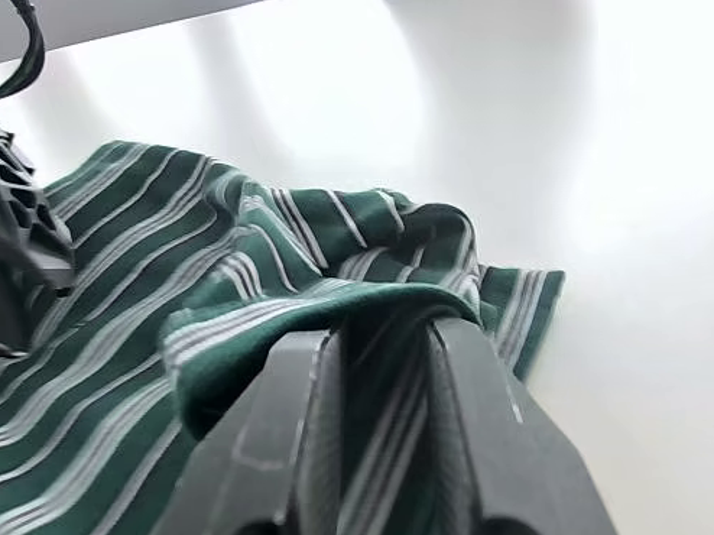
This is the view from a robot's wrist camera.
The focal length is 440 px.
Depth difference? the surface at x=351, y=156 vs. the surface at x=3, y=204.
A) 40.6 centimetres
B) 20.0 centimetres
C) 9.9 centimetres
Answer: C) 9.9 centimetres
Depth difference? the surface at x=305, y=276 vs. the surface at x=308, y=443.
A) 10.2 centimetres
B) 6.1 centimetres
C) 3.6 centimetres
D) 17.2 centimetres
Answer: A) 10.2 centimetres
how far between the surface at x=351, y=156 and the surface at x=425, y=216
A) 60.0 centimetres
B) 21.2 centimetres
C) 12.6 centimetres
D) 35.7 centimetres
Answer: C) 12.6 centimetres
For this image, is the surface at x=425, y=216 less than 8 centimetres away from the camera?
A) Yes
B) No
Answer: B) No
